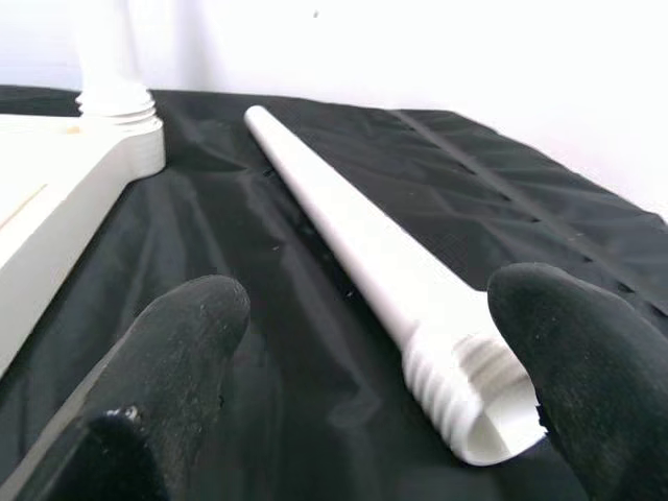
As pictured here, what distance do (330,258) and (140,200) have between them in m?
0.14

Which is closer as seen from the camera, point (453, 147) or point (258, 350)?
point (258, 350)

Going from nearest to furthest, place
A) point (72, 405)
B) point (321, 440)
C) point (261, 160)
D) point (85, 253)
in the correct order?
1. point (72, 405)
2. point (321, 440)
3. point (85, 253)
4. point (261, 160)

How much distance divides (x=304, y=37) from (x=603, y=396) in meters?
0.58

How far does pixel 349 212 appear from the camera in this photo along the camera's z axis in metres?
0.22

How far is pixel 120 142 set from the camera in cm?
27.9

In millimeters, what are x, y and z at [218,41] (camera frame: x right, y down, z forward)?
(-148, -259, 538)

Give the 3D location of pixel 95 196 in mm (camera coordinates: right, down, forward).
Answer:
(-136, -27, 238)

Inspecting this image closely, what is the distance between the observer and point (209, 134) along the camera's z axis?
1.333 feet

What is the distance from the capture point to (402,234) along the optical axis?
0.656 ft

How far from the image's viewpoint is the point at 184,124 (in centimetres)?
41.7

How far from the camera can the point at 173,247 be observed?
22.8 centimetres

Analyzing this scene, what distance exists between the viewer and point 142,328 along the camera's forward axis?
0.07 metres

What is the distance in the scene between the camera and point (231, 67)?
0.56 m

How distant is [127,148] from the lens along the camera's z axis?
0.29 metres

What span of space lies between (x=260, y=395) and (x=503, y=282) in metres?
0.09

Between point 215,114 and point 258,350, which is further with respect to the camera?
point 215,114

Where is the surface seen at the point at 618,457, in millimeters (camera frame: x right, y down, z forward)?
(41, 31, 61)

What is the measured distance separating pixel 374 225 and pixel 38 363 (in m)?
0.15

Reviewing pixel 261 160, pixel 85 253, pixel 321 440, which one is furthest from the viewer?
pixel 261 160

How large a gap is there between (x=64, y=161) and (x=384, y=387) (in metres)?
0.23

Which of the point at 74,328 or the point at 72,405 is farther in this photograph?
the point at 74,328

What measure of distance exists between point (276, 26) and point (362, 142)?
0.23 m
